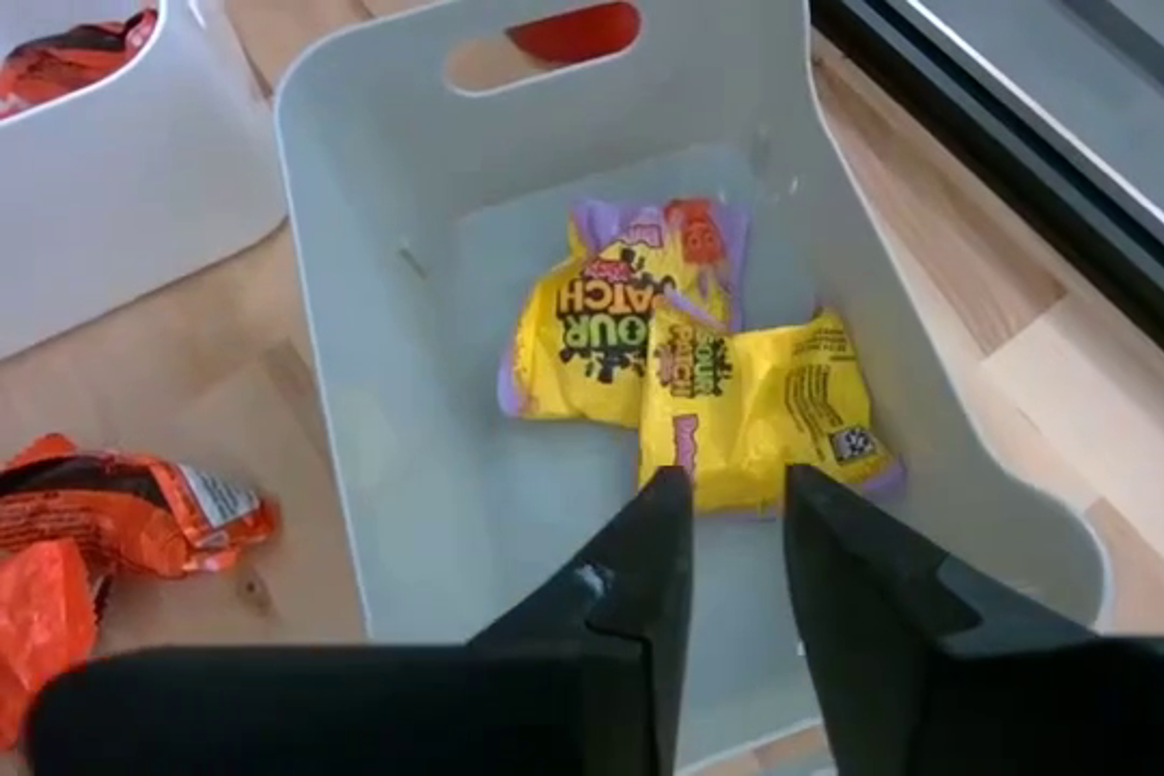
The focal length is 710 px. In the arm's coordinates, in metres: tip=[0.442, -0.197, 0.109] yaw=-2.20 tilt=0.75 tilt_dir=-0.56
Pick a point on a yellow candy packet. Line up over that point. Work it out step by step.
Yellow candy packet: pixel (755, 397)
Spot straight below the gripper: (742, 584)
Gap right in the picture ~ 0.005 m
Gap up in the picture ~ 0.048 m
Picture right, in the arm's axes = (cos(yaw), sin(yaw)) = (cos(-2.20), sin(-2.20)) = (-0.589, -0.808)
Picture up, in the arm's axes = (-sin(yaw), cos(yaw)) = (0.808, -0.589)
Move = gap right * picture right + gap up * picture up = 0.005 * (-0.589, -0.808) + 0.048 * (0.808, -0.589) = (0.036, -0.032) m
Goal = tip + move = (0.442, -0.197) + (0.036, -0.032) = (0.478, -0.229) m
Length of the move = sqrt(0.036**2 + (-0.032)**2) = 0.048 m
Already lined up (within 0.02 m)? 0.048 >= 0.02, so no
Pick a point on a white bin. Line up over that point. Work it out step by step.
White bin: pixel (438, 173)
Spot straight below the gripper: (742, 584)
Gap right in the picture ~ -0.094 m
Gap up in the picture ~ 0.122 m
Picture right, in the arm's axes = (cos(yaw), sin(yaw)) = (cos(-2.20), sin(-2.20)) = (-0.589, -0.808)
Picture up, in the arm's axes = (-sin(yaw), cos(yaw)) = (0.808, -0.589)
Move = gap right * picture right + gap up * picture up = -0.094 * (-0.589, -0.808) + 0.122 * (0.808, -0.589) = (0.154, 0.004) m
Goal = tip + move = (0.442, -0.197) + (0.154, 0.004) = (0.596, -0.193) m
Length of the move = sqrt(0.154**2 + 0.004**2) = 0.154 m
Already lined up (within 0.02 m)? 0.154 >= 0.02, so no
